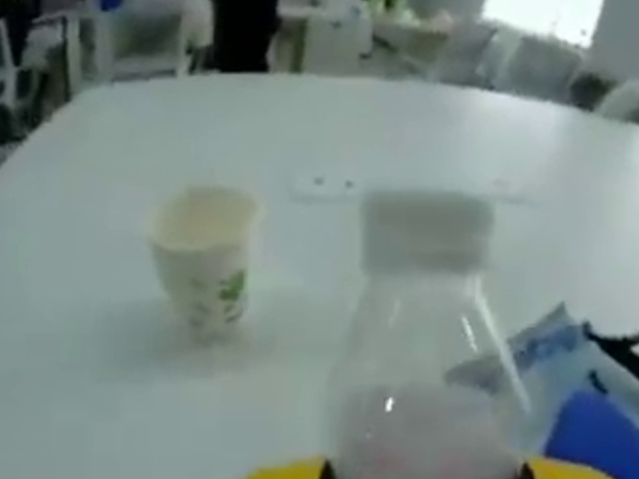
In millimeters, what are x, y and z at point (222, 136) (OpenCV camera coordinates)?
(-141, -144, 579)

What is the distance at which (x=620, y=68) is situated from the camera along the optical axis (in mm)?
2242

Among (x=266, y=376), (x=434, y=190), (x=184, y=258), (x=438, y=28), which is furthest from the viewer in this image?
(x=438, y=28)

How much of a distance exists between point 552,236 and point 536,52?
2.214 metres

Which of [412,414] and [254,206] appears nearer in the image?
[412,414]

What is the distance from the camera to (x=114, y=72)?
2128 millimetres

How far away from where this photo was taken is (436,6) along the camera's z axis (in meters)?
4.651

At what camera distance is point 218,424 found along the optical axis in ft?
0.717

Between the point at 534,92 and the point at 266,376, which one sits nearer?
the point at 266,376

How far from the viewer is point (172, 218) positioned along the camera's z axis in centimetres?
25.7

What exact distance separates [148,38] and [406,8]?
2.116 metres

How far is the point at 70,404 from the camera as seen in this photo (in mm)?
219

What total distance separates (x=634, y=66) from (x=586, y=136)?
218.2cm

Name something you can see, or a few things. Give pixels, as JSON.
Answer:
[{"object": "white table", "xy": [26, 354]}, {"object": "clear water bottle", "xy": [420, 454]}]

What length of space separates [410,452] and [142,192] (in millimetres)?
427

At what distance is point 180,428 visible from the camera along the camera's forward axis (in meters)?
0.214

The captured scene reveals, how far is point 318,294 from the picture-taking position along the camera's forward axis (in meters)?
0.315

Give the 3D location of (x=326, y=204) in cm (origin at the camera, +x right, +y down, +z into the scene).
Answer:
(0.7, -3.5, 42.9)
